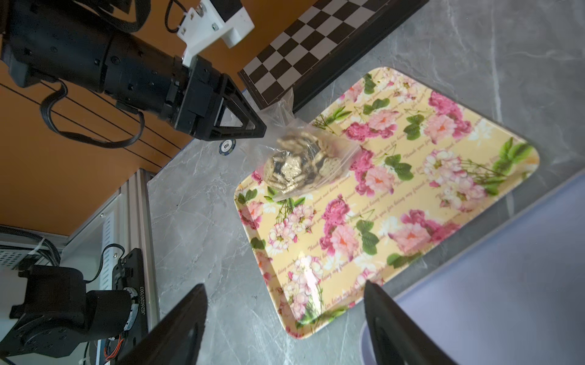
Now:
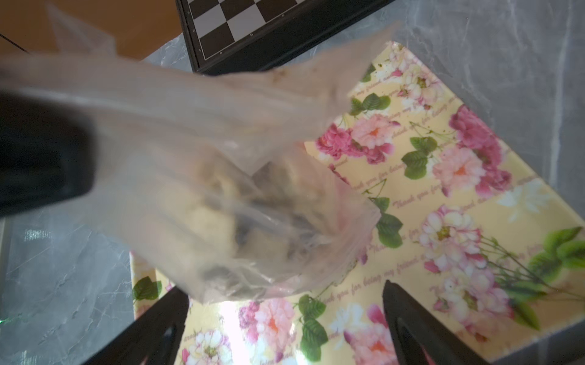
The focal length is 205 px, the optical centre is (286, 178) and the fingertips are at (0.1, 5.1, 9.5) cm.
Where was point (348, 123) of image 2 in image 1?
[365, 119]
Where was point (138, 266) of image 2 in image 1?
[249, 231]
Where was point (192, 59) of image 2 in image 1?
[259, 105]
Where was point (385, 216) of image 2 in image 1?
[400, 164]
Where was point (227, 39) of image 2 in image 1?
[279, 90]
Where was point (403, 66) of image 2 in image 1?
[393, 79]
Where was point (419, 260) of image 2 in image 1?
[426, 183]
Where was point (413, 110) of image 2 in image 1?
[405, 102]
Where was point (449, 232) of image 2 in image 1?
[441, 163]
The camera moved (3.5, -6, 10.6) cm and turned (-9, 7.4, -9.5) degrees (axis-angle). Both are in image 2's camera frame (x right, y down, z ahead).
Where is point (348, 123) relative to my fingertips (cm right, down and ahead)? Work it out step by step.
Match in image 1: (365, 119)
Lens distortion: small, but non-square pixels can throw off triangulation
Depth ≈ 18.3 cm
Right of the camera ≈ 5.5 cm
Down from the camera ≈ -4.6 cm
Offset = (right, down, depth) - fingertips = (5.5, -4.6, 18.3) - (0.1, 5.1, 9.5) = (5.4, -9.7, 8.8) cm
Between the fingers? no
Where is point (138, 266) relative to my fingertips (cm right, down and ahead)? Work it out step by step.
Match in image 1: (249, 231)
Lens distortion: small
Without the rotation = (249, 231) rotated by (9, -7.4, 9.5) degrees = (216, 190)
Shift in x = 216 - 138 = 78 px
Pixels from centre = 216 - 286 = -70 px
Depth = (focal length × move right - pixels from centre × move ahead) / shift = (205 × 3.5 - (-70) × 10.6) / 78 = (717.5 - (-742)) / 78 = 1459.5 / 78 = 18.7 cm
Right of the camera ≈ -13.5 cm
Down from the camera ≈ 7.6 cm
Offset = (right, down, depth) - fingertips = (-13.5, 7.6, 18.7) - (0.1, 5.1, 9.5) = (-13.6, 2.5, 9.2) cm
Between the fingers? no
